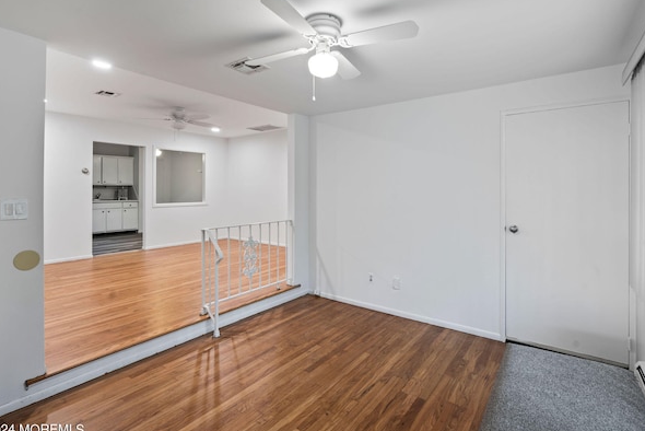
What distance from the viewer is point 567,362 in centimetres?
262

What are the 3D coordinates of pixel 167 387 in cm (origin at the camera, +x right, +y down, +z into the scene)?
(-107, 120, 233)

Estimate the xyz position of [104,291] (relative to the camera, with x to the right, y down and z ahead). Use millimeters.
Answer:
(-2665, 930, 4111)

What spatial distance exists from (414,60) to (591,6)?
104 cm

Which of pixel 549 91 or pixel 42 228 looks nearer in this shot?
pixel 42 228

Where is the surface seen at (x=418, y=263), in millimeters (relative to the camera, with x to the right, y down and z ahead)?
(1021, 508, 3565)

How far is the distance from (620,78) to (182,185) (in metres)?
8.20

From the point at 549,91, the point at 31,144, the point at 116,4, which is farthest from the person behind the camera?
the point at 549,91

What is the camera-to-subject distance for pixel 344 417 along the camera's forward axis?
204 cm

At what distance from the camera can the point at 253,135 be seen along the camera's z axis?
750cm

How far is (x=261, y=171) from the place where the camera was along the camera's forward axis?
7.39 metres

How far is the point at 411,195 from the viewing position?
11.7 feet

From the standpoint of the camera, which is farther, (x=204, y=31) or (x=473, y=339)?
(x=473, y=339)

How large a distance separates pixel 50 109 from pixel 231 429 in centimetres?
581

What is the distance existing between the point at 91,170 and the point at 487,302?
21.3 feet

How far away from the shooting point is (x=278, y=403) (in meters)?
2.17

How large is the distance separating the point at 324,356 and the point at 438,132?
2.38 metres

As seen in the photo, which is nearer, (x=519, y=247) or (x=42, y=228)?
(x=42, y=228)

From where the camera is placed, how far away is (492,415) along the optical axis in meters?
2.06

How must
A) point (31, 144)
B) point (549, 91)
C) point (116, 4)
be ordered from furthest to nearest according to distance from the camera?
point (549, 91)
point (31, 144)
point (116, 4)

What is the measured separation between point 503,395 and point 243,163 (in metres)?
6.75

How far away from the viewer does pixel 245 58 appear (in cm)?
239

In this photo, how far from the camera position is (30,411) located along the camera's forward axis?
2086 millimetres
